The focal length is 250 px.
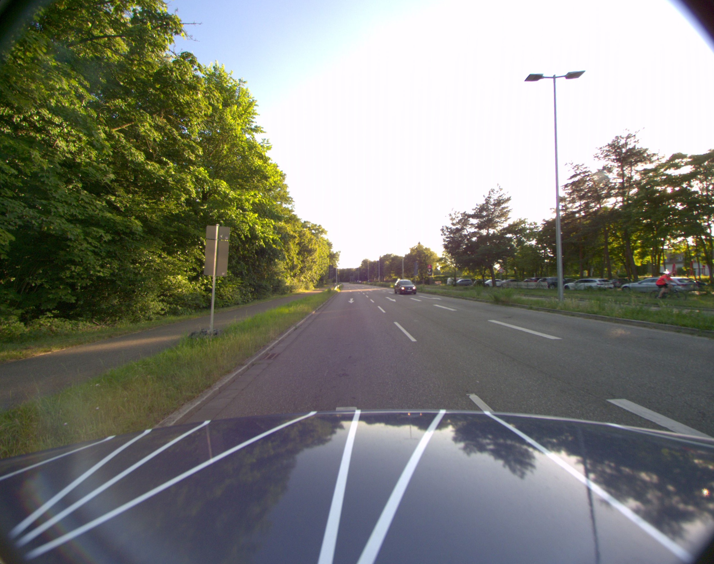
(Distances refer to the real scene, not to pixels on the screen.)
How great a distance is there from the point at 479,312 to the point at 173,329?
1242cm

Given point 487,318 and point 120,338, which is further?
point 487,318

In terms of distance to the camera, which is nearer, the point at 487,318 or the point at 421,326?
the point at 421,326

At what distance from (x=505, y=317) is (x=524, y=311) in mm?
2259

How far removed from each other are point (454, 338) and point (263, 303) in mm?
14805

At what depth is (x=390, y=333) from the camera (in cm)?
786

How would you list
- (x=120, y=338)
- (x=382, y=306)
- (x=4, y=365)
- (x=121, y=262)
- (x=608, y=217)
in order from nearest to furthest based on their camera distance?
(x=4, y=365)
(x=120, y=338)
(x=121, y=262)
(x=382, y=306)
(x=608, y=217)

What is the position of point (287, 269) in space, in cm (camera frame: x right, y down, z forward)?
(-797, -174, 2824)

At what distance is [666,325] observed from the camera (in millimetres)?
6775

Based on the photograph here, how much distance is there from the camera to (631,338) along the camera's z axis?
6.35 metres

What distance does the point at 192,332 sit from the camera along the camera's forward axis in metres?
8.18

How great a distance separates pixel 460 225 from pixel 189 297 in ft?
121

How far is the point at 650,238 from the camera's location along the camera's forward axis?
95.2ft

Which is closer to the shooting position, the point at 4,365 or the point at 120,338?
the point at 4,365

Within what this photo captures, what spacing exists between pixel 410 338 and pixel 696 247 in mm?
45192

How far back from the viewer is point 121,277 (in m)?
8.35

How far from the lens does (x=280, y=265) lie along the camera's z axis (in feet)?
81.0

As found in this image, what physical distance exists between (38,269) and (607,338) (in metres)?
15.7

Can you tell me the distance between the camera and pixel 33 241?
7.18 m

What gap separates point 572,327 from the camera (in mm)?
7846

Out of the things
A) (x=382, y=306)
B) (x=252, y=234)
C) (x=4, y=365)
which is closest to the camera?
(x=4, y=365)

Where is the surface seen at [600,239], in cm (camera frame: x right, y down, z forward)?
(4154, -771, 4304)

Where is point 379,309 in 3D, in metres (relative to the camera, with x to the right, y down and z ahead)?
(1.23, 1.40, 14.48)
